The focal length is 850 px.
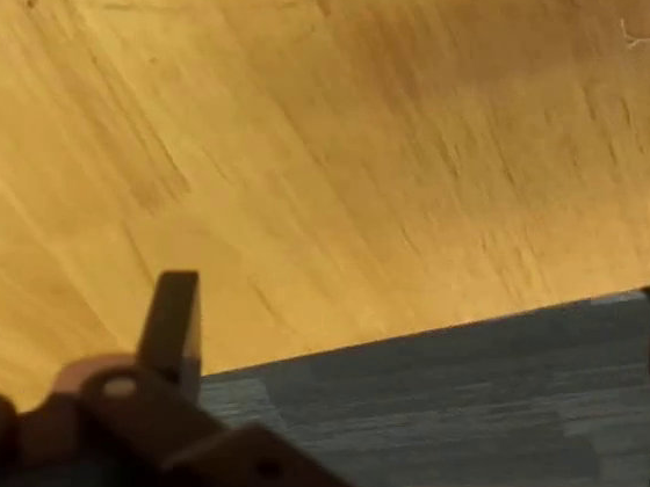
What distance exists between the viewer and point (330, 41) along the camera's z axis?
27.5 cm

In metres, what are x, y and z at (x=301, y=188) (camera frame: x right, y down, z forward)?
(-0.009, -0.021, 0.318)

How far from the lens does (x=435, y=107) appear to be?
28.8 cm

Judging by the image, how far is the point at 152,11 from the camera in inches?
10.76

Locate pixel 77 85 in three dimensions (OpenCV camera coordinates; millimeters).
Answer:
(-89, -57, 296)

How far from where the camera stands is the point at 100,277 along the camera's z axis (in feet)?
1.183

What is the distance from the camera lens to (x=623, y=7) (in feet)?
0.849

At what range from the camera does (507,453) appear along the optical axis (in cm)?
161.7

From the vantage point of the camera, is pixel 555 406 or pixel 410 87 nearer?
pixel 410 87

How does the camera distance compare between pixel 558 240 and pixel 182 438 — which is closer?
pixel 182 438

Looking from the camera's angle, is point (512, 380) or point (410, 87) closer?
point (410, 87)

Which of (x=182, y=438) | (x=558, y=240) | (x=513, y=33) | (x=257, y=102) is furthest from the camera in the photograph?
(x=558, y=240)

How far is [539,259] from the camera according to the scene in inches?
12.96

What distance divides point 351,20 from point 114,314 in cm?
18.0

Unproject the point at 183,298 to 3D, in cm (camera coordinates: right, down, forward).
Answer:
(-2.4, 0.9, 14.3)

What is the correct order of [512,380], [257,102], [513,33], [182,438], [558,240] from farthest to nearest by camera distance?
[512,380]
[558,240]
[257,102]
[513,33]
[182,438]

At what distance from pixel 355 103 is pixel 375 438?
1.397 m

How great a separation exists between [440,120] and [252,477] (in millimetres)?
216

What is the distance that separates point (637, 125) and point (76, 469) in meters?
0.231

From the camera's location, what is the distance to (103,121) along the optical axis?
1.001 ft

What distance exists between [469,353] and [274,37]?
1219 mm

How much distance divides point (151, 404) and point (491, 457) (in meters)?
1.594

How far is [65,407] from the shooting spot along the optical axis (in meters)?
0.116
